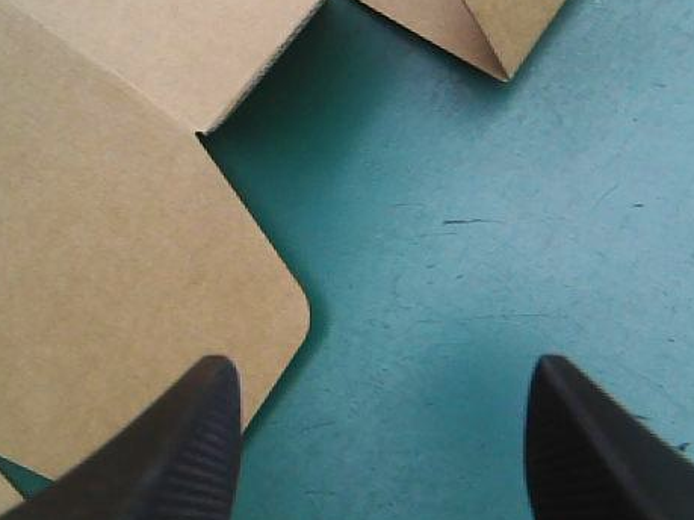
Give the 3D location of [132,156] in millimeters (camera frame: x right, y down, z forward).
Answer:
(-101, -49, 353)

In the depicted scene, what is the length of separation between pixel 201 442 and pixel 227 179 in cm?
26.8

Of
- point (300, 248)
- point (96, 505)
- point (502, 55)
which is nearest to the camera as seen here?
point (96, 505)

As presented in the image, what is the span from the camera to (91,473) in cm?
8.6

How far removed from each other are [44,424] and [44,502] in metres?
0.296

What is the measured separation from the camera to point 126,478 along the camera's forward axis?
0.278 ft

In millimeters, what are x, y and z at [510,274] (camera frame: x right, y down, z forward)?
(72, 6, 329)

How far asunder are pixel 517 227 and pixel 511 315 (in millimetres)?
39

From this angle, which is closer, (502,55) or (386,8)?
(502,55)

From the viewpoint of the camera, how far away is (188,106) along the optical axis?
0.351m

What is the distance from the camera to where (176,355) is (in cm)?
34.3

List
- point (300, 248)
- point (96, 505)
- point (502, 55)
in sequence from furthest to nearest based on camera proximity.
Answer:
point (300, 248) > point (502, 55) > point (96, 505)

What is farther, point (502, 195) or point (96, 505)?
point (502, 195)

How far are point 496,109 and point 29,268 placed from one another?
0.232 metres

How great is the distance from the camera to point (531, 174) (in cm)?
33.3

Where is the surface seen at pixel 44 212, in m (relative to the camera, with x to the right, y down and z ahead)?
(-0.144, -0.023, 0.362)

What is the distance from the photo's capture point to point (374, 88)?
0.350m

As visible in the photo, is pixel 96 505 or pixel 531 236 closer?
pixel 96 505

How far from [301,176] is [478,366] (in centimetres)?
11.9

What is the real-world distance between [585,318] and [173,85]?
0.713 feet

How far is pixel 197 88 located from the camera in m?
0.353

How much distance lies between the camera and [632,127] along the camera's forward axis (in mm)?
328

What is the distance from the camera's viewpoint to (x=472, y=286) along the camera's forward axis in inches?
13.05
